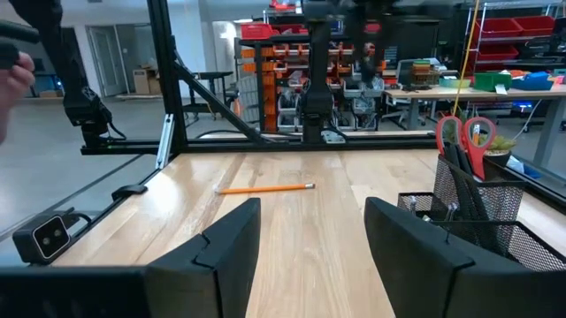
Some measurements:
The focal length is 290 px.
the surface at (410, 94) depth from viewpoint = 220 centimetres
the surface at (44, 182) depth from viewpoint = 270 centimetres
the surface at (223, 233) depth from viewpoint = 7 centimetres
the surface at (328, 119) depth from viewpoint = 74 centimetres
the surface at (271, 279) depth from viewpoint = 33 centimetres
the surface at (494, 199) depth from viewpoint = 33 centimetres
